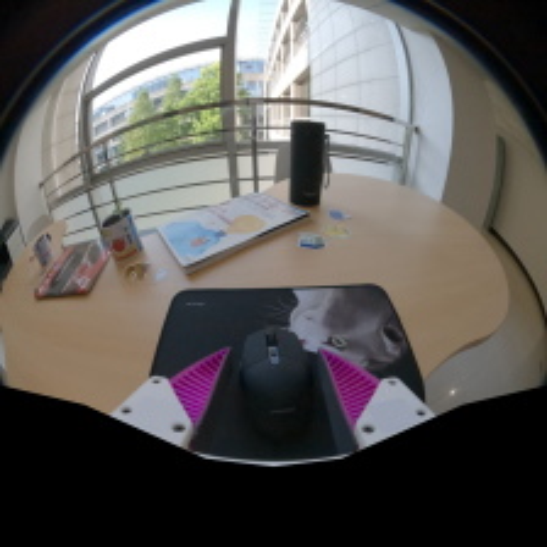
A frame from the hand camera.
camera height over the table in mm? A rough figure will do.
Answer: It's 207 millimetres up.
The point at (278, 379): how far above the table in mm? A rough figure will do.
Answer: It's 45 millimetres up.
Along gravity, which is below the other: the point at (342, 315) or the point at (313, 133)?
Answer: The point at (342, 315) is lower.
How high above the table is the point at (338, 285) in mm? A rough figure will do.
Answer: Its height is 0 millimetres.
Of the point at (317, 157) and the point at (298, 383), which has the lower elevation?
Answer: It's the point at (298, 383).
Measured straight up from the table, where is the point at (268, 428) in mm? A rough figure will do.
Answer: Its height is 26 millimetres.
